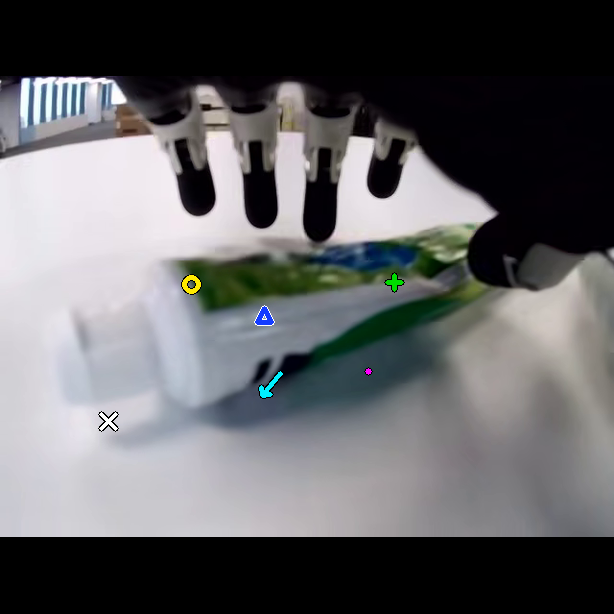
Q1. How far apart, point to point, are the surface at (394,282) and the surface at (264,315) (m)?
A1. 0.034 meters

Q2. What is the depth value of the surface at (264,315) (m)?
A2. 0.063 meters

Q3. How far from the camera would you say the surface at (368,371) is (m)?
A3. 0.086 meters

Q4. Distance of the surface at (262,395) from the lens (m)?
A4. 0.077 meters

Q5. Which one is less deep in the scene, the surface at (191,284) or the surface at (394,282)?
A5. the surface at (191,284)

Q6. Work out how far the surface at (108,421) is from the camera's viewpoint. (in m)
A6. 0.066 meters

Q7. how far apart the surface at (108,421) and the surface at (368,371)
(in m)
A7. 0.055 meters

